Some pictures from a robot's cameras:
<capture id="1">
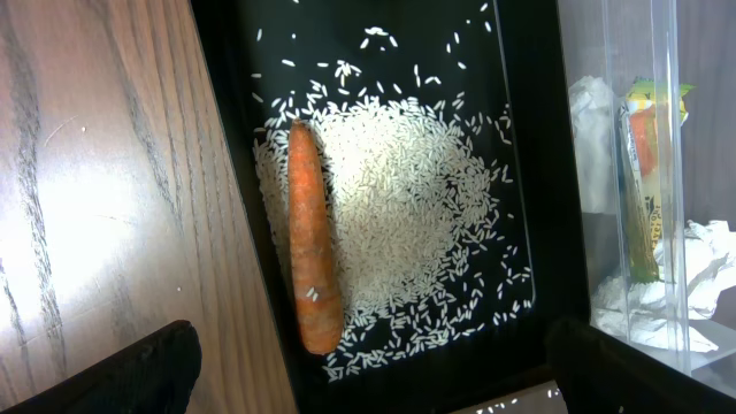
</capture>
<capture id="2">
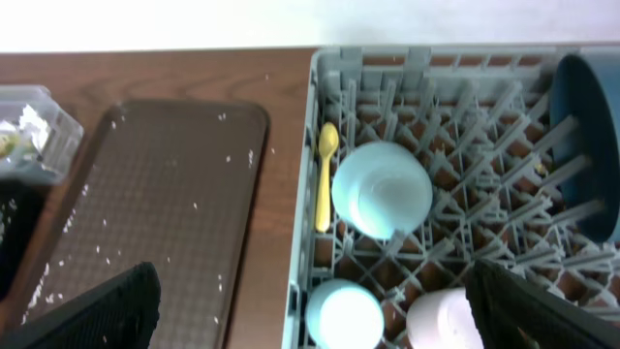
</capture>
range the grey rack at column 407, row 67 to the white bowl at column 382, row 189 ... 0.214 metres
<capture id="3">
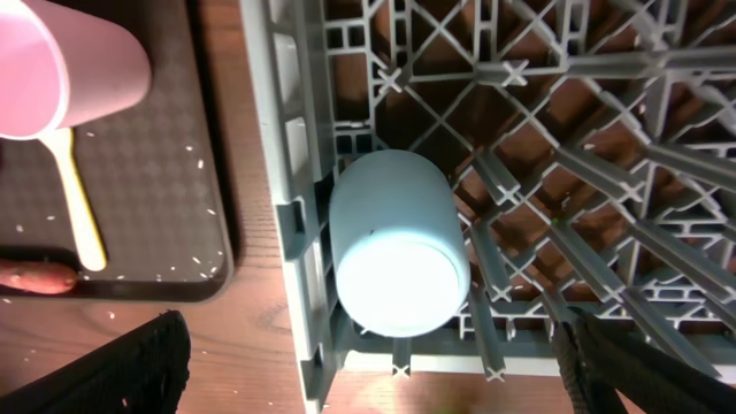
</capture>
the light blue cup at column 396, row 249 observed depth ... 0.149 metres
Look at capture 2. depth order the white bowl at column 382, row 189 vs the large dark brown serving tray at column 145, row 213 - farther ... the large dark brown serving tray
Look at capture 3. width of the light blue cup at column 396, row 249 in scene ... 0.056 metres
